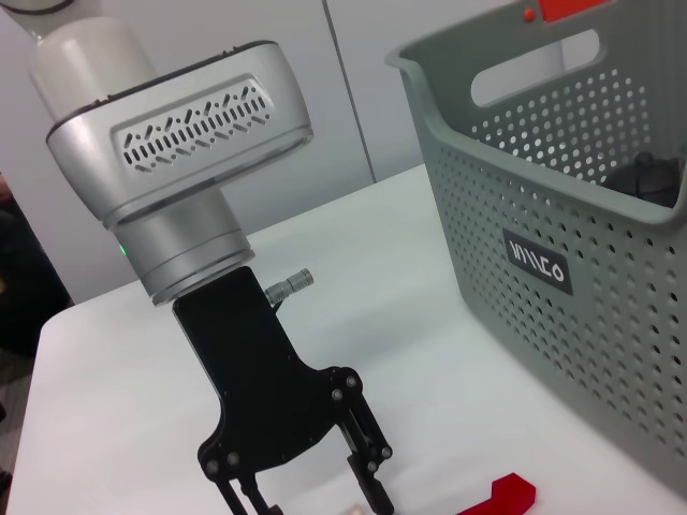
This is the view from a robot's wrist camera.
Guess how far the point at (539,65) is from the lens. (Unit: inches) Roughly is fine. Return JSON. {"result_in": 32}
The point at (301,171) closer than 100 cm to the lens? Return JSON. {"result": true}
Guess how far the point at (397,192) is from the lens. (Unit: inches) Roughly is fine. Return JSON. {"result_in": 29}
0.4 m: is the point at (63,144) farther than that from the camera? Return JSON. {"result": false}
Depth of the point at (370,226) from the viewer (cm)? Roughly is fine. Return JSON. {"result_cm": 67}
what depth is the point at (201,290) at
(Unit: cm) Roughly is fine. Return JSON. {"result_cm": 30}
